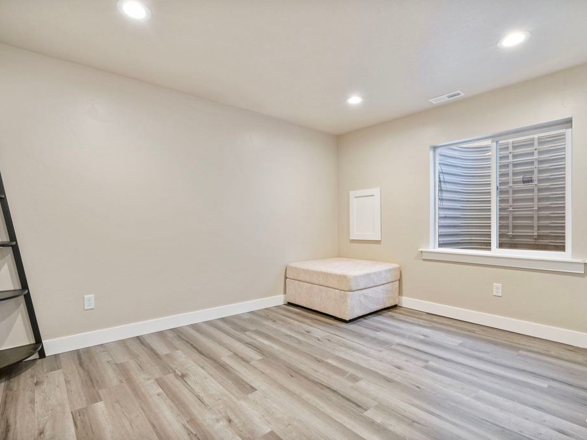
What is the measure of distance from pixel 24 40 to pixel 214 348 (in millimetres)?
2668

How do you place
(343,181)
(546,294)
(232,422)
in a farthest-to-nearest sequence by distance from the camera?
1. (343,181)
2. (546,294)
3. (232,422)

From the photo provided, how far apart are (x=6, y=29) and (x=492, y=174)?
4.20 m

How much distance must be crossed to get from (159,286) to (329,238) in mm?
2454

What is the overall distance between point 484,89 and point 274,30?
7.19 ft

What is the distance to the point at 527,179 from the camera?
2998mm

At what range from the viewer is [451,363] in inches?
89.3

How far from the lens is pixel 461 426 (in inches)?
62.2

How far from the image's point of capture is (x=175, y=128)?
297cm

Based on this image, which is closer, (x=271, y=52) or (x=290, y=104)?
(x=271, y=52)

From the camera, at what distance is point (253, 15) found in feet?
6.20

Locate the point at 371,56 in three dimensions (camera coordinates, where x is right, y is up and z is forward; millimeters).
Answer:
(599, 1258, 2382)

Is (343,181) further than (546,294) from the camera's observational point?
Yes

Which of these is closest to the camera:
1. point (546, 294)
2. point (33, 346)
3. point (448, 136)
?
point (33, 346)

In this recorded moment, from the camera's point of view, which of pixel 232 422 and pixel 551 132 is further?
pixel 551 132

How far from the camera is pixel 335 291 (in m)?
3.25

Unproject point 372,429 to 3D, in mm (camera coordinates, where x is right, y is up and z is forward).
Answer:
(391, -1046, 1542)

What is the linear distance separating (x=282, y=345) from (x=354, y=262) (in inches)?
65.9

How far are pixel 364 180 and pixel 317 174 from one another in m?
0.65

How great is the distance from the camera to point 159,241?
287cm

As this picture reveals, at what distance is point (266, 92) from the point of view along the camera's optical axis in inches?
119

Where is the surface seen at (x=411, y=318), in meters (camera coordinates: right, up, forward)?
(1.27, -1.06, 3.34)

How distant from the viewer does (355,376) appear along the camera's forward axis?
2.07 metres
